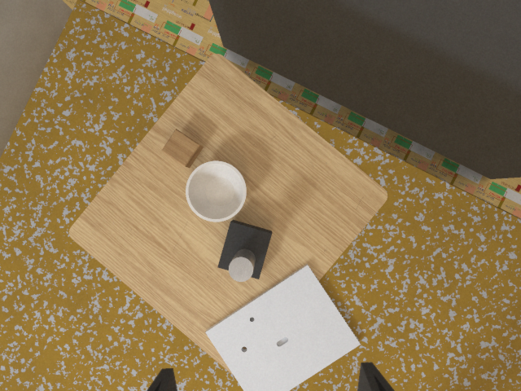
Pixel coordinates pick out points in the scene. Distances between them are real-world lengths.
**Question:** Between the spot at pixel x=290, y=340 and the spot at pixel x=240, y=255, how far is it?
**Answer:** 17.5 centimetres

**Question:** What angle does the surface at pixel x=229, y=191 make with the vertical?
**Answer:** 90°

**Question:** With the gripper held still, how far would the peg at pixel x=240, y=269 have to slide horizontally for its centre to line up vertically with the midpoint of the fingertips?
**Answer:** 5.0 centimetres

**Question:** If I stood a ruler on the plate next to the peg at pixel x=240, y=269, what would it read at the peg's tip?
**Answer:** 6.4 centimetres

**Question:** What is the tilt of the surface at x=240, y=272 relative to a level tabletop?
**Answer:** 0°

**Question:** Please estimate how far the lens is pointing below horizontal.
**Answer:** 88°

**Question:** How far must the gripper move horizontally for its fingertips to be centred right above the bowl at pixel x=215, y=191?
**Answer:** 9.9 centimetres

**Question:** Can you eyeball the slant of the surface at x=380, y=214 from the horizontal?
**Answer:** 2°

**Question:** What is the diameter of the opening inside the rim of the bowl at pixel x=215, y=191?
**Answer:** 7.8 centimetres

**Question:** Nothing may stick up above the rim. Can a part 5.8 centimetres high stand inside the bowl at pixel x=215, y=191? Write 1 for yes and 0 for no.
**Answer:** 0

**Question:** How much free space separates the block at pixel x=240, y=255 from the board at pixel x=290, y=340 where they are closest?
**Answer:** 2.6 centimetres

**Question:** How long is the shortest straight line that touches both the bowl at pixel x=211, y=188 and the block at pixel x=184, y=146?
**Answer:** 1.7 centimetres

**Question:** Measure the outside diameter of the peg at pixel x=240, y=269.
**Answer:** 3.1 centimetres

